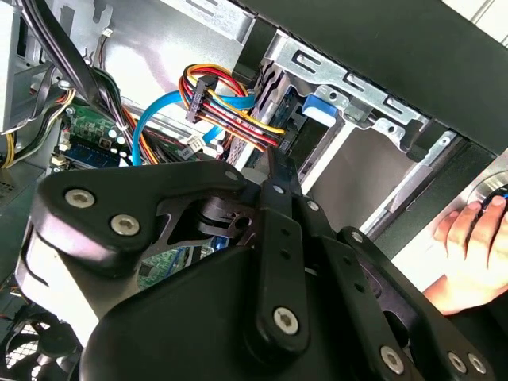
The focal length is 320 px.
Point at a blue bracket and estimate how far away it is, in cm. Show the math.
Pixel: (317, 108)
Endpoints: (305, 102), (336, 118)
Size in pixels = √((336 − 305)² + (118 − 102)²) = 35 px
Real size ≈ 1.7 cm
Distance = focal length × real size / size in pixels = 320 × 1.7 / 35 = 15.5 cm
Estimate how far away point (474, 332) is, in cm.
52.4
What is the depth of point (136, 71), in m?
0.294
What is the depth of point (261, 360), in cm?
6.1
